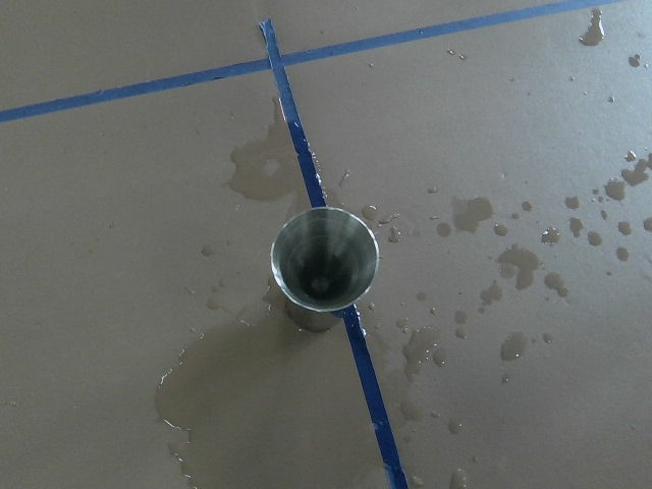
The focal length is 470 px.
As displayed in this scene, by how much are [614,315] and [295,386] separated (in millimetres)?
225

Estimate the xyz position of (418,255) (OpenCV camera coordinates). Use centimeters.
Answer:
(6.4, 0.6, 33.3)

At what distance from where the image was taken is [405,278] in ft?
1.074

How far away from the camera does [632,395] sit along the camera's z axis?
31.4 cm

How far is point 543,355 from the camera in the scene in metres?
0.318

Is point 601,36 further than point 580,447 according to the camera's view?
Yes

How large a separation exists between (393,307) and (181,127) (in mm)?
201

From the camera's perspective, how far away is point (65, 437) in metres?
0.287

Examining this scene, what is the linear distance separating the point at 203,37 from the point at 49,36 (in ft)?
0.386

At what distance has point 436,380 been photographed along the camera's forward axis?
0.309 m

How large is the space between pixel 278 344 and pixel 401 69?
0.233 metres

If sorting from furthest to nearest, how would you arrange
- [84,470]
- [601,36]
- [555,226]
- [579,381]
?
[601,36] → [555,226] → [579,381] → [84,470]

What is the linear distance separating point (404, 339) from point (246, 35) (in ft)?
0.866

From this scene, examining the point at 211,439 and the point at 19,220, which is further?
the point at 19,220

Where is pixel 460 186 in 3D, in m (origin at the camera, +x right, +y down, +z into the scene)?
(0.099, -0.044, 0.349)

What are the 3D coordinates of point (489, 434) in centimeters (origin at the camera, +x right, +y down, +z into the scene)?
(10.4, 12.0, 30.2)

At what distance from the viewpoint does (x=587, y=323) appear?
32.6cm

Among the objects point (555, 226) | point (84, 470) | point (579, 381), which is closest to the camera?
point (84, 470)

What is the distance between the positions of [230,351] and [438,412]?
5.48 inches

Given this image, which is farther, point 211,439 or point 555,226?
point 555,226

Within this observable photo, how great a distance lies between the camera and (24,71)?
354mm

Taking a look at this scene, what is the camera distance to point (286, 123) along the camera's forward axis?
0.355 metres

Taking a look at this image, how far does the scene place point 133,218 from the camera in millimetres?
328
